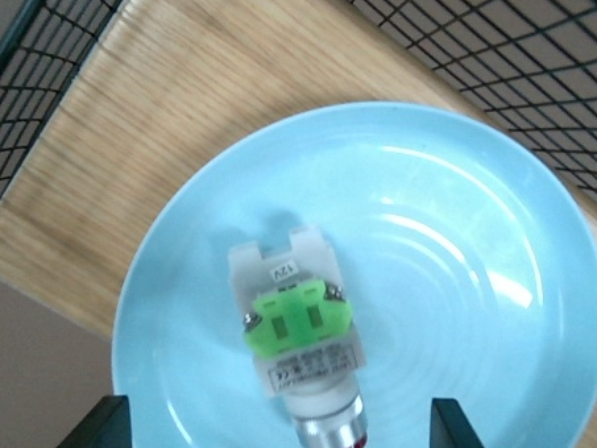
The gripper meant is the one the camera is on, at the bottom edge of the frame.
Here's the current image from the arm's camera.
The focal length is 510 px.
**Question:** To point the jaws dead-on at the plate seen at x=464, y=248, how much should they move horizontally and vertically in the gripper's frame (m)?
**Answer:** 0.069 m right, 0.053 m up

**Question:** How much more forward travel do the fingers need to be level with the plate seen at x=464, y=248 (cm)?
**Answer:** 3.8 cm

